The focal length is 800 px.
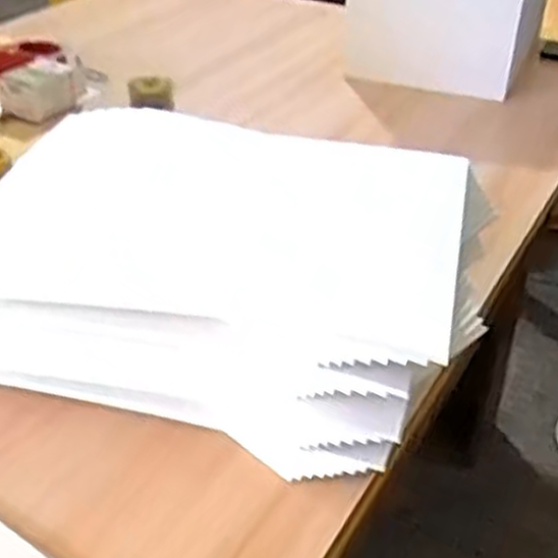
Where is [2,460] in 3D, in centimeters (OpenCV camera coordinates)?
(-23.7, 15.6, 68.6)

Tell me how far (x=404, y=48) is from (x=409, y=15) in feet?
0.246

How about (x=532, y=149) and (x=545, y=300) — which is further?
(x=545, y=300)

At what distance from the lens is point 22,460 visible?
68.5 cm

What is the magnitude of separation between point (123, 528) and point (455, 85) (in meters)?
1.151

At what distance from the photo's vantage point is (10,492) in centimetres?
65.9

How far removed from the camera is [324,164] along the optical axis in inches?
31.88

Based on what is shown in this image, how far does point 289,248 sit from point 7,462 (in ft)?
1.034

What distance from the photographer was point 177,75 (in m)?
2.095

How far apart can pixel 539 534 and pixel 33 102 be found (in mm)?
1354

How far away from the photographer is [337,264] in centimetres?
72.9

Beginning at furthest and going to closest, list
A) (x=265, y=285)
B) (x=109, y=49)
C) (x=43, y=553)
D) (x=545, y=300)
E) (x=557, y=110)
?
(x=545, y=300) → (x=109, y=49) → (x=557, y=110) → (x=265, y=285) → (x=43, y=553)

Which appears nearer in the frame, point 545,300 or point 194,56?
point 194,56

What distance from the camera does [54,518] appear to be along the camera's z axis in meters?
0.641

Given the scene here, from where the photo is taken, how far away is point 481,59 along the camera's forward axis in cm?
145.7

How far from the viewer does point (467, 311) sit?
85.9 centimetres

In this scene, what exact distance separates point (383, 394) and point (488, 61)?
103.5 cm

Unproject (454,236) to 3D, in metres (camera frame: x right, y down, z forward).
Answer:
(0.148, -0.036, 0.674)

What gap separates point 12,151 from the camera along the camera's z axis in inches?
50.39

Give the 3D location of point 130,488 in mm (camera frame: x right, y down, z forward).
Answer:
(-121, 171, 657)

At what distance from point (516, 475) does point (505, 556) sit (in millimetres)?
202

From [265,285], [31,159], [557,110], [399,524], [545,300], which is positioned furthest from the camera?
[545,300]

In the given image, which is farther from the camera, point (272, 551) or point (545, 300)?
point (545, 300)
